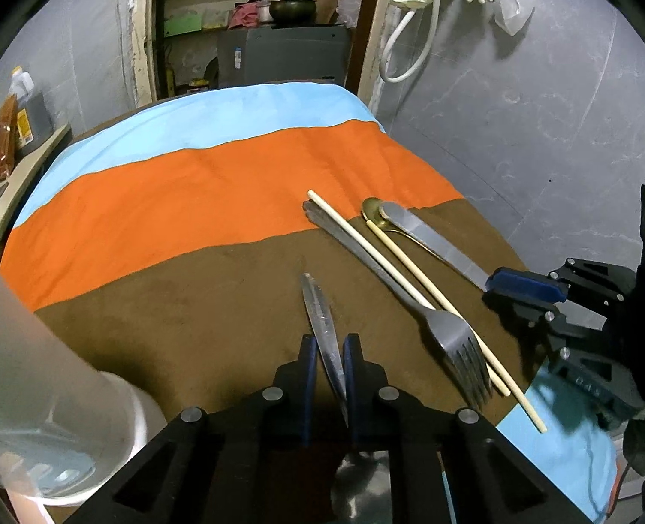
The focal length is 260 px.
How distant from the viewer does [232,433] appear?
0.192 ft

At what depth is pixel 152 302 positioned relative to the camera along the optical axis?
12.6cm

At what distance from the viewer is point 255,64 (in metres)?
0.819

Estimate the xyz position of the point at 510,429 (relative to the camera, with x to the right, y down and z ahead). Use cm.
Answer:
(10.9, 9.6, 10.0)

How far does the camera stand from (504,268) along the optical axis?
0.158 m

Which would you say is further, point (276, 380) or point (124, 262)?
point (124, 262)

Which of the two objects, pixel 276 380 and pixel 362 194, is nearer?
pixel 276 380

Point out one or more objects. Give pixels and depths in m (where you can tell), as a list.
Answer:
- grey wall (540,115)
- white translucent container (34,373)
- steel spoon (319,313): 0.132 m
- fork (450,334): 0.120 m

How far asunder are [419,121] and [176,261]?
0.908 metres

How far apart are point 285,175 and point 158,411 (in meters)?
0.193

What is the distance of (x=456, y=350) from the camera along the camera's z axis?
4.53 inches

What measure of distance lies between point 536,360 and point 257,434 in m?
0.186

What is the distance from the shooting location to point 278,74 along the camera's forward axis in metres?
0.899

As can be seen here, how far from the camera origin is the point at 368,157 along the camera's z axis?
0.252 m

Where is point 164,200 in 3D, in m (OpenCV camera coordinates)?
(-0.126, -0.051, 0.179)

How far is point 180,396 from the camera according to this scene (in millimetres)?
98

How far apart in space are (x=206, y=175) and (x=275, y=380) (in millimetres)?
185

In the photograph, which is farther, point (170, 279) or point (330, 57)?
point (330, 57)
